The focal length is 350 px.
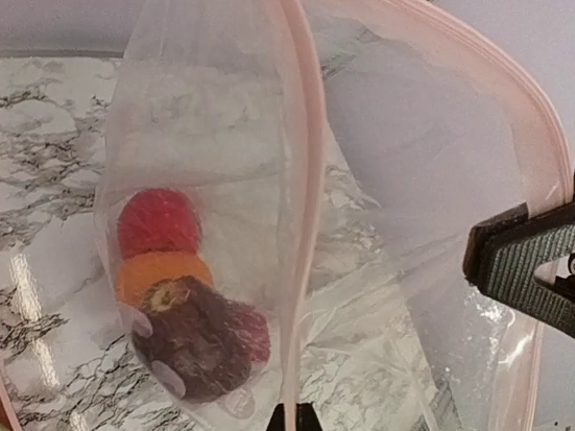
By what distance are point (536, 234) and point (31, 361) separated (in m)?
0.349

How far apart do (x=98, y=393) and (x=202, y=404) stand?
103 mm

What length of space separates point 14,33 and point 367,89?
63.0cm

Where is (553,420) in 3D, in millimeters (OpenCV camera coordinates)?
(542, 407, 486)

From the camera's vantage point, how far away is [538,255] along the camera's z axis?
72 millimetres

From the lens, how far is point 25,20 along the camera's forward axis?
299 millimetres

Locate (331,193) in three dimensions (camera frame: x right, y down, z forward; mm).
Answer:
(78, -39, 621)

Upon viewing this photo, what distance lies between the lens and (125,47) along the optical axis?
1.413 feet

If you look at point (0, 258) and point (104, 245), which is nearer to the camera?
point (0, 258)

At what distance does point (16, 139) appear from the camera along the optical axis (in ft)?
0.954

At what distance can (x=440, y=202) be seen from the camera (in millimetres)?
617

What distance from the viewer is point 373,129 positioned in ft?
2.263

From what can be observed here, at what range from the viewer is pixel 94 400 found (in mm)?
256

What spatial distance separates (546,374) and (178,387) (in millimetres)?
654

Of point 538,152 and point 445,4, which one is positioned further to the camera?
point 445,4

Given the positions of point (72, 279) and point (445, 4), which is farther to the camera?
point (445, 4)

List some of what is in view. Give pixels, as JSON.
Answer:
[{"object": "pink-tinted zipper", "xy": [309, 186]}]

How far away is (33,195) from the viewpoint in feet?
0.947
